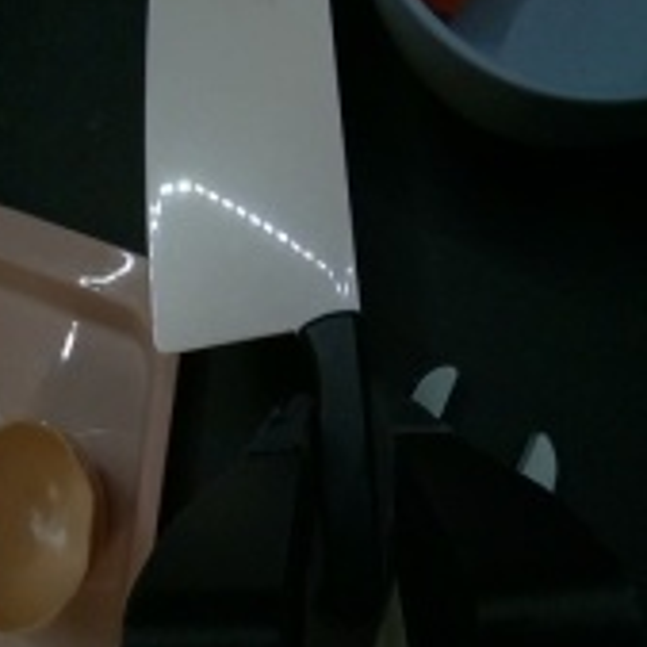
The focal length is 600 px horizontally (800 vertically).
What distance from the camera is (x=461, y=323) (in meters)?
0.189

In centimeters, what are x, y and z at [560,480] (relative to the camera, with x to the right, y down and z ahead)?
(7.1, 3.5, 17.9)

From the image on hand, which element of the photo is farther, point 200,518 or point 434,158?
point 434,158

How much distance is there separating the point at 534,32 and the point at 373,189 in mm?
63

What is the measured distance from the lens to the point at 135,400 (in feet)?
0.618

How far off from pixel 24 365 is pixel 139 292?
0.151 ft

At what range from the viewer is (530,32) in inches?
7.63

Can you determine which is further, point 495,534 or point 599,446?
point 599,446

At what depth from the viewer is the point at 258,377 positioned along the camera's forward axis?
0.626ft

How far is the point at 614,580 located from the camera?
7.3cm

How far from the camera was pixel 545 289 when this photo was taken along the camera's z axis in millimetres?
188

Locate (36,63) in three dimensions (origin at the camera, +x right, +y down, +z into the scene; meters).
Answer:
(-0.102, -0.069, 0.213)

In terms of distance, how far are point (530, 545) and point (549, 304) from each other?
11.9cm

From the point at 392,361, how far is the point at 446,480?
9.2 cm

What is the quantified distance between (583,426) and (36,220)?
180mm

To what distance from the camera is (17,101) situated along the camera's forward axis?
0.212 metres

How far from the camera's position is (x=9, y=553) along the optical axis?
0.534 feet

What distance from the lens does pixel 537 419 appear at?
182 mm

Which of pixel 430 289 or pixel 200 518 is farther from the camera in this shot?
pixel 430 289

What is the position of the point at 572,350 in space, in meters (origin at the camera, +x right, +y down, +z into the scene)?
(0.076, 0.006, 0.184)
